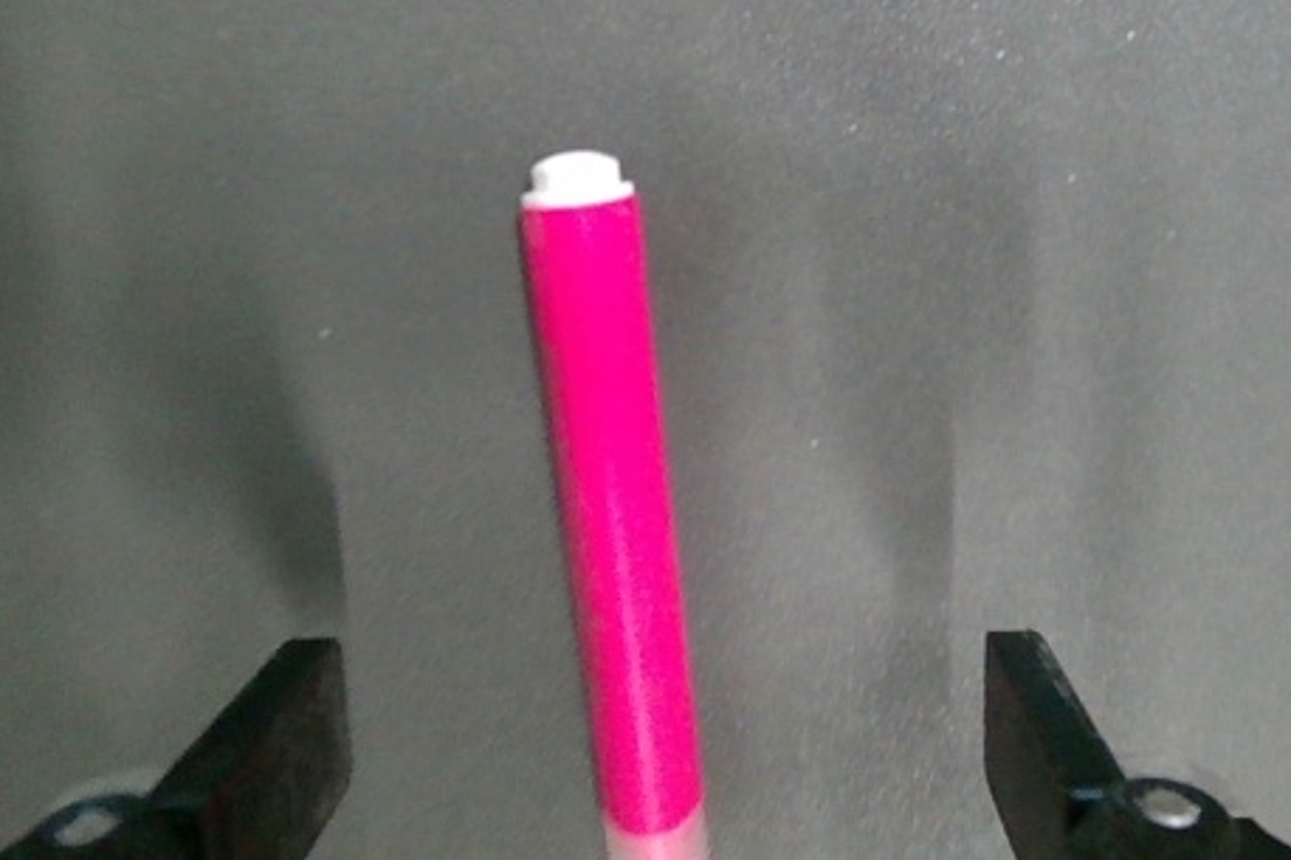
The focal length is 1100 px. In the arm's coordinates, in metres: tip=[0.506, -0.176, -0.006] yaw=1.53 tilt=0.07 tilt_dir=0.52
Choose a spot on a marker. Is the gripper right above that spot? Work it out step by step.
Marker: pixel (582, 224)
Spot straight below the gripper: (670, 707)
Offset right in the image ≈ -0.010 m
Offset up in the image ≈ 0.074 m
Image right, in the arm's axes = (cos(yaw), sin(yaw)) = (cos(1.53), sin(1.53)) = (0.041, 0.999)
Image up, in the arm's axes = (-sin(yaw), cos(yaw)) = (-0.999, 0.041)
Move = offset right × image right + offset up × image up = -0.010 × (0.041, 0.999) + 0.074 × (-0.999, 0.041) = (-0.074, -0.007) m
New position = tip + move = (0.506, -0.176) + (-0.074, -0.007) = (0.432, -0.183) m
Distance to move = √((-0.074)² + (-0.007)²) = 0.074 m
Lined up (within 0.02 m)? 0.074 ≥ 0.02, so no
